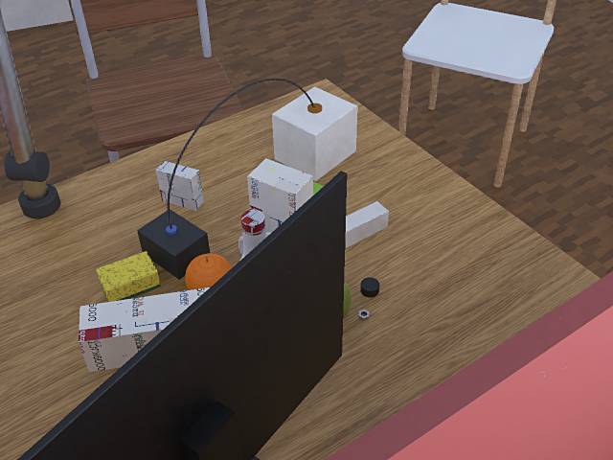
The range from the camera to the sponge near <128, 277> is 119.0 cm.
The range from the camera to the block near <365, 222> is 127.6 cm.
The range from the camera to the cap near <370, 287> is 119.6 cm.
